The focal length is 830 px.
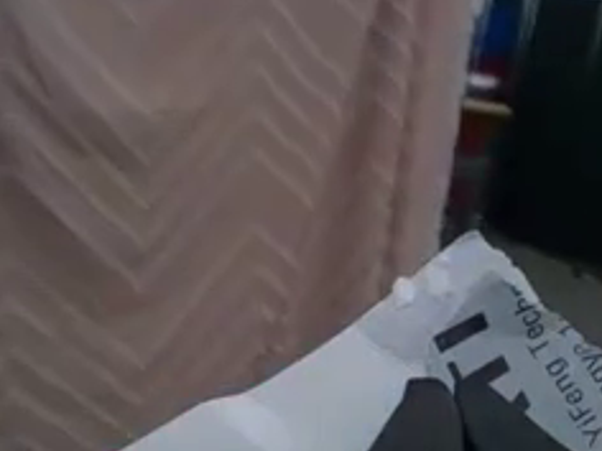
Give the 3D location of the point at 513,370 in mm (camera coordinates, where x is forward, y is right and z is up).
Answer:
(113, 30, -21)

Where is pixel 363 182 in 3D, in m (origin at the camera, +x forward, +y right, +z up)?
(1.293, 0.101, 0.066)

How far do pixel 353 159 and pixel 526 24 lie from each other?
435.5 centimetres

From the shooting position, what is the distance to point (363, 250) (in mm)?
1325

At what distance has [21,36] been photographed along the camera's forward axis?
0.913 metres

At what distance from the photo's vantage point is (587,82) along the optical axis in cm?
495.8

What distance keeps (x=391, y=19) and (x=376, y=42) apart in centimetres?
4.2

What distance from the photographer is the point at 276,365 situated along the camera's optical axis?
1269 millimetres

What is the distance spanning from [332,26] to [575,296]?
3.538 meters

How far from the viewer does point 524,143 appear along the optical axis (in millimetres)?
5201

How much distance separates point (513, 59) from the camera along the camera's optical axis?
526.7 cm

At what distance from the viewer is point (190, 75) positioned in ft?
3.524

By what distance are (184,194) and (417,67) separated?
0.443 m

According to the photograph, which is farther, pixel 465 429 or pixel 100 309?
pixel 100 309

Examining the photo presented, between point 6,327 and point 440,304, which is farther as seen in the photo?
point 6,327

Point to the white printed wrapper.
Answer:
[567, 378]

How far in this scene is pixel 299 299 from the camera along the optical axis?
127.0cm

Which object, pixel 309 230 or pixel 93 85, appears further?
pixel 309 230
